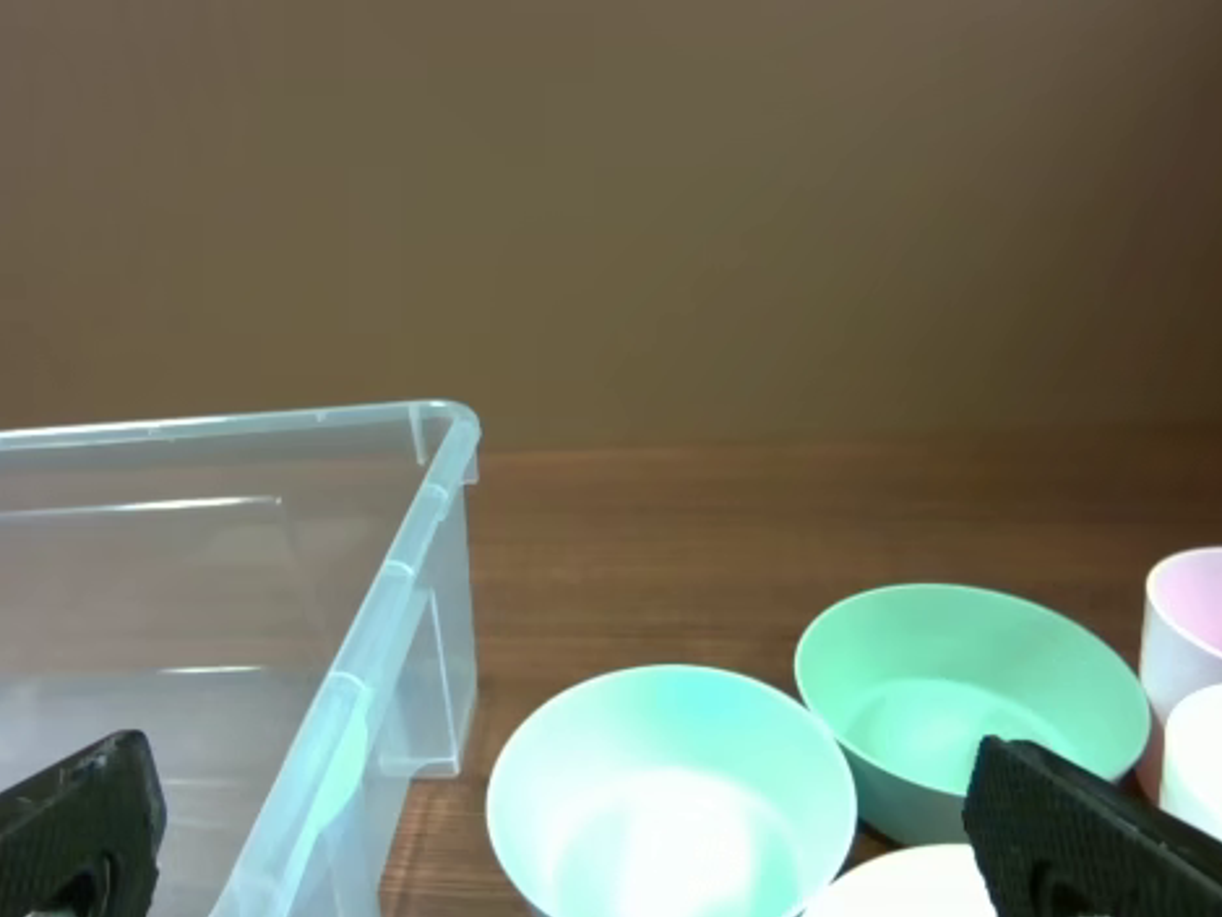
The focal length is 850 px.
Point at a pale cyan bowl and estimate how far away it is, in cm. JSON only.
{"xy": [673, 790], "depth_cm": 32.6}
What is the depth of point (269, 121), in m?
0.554
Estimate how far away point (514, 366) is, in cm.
61.7
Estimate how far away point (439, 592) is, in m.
0.298
